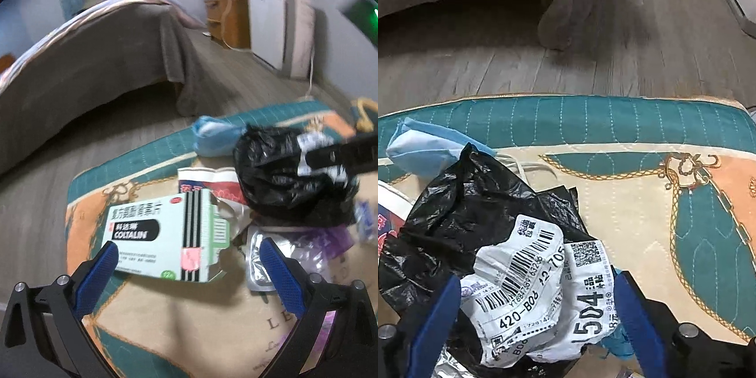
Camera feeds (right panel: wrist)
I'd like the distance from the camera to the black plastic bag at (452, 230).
5.5in
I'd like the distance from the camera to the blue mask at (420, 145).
6.4in
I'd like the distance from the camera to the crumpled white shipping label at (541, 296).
4.4in
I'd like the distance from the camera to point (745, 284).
6.3in
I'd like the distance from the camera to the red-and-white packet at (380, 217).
7.0in
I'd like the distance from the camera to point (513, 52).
22.8in
